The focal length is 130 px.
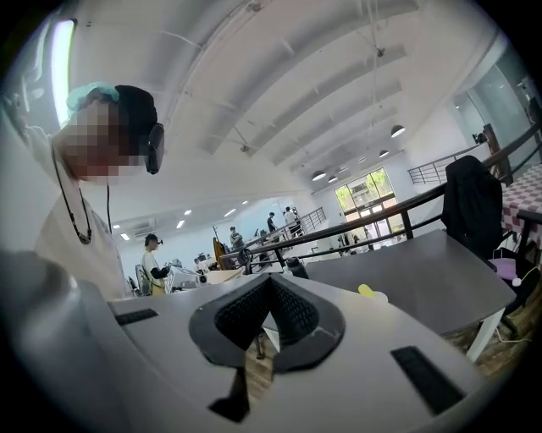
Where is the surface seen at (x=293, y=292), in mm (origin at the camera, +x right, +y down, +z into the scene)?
(16, 57, 83)

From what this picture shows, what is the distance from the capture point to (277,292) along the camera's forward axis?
9.8 cm

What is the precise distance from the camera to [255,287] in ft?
0.307

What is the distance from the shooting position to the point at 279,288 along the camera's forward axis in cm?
9.6

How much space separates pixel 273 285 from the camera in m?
0.101

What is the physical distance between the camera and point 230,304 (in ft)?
0.225

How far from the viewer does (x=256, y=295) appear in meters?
0.091

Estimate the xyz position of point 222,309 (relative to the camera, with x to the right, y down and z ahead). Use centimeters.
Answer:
(-2.9, 5.8, 6.3)

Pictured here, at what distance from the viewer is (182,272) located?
0.854 feet

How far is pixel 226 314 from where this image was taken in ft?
0.207

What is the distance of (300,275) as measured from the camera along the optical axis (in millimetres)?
848
